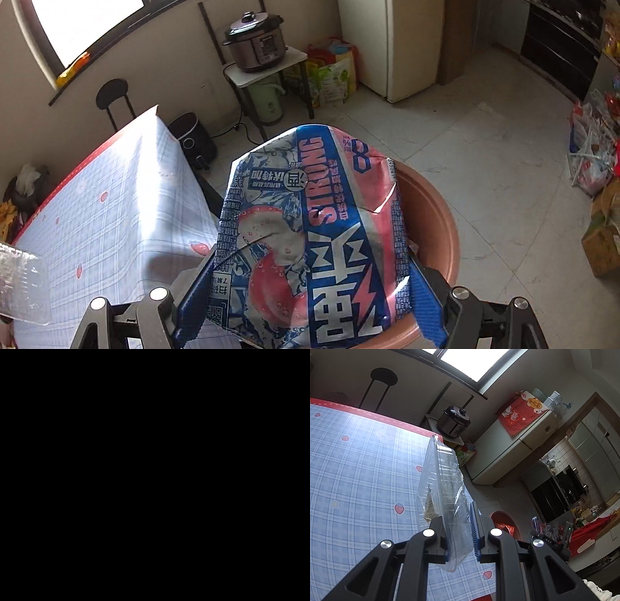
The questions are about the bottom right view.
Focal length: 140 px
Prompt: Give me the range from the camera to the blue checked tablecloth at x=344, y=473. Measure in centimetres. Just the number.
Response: 24.2

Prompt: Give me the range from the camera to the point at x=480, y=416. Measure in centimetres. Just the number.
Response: 168.8

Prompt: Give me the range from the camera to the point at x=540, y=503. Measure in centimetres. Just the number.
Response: 292.9

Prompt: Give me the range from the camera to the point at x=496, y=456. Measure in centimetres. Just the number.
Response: 163.6

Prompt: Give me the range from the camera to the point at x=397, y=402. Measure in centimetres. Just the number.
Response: 111.3

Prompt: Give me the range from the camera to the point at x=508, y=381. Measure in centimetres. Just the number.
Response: 133.9

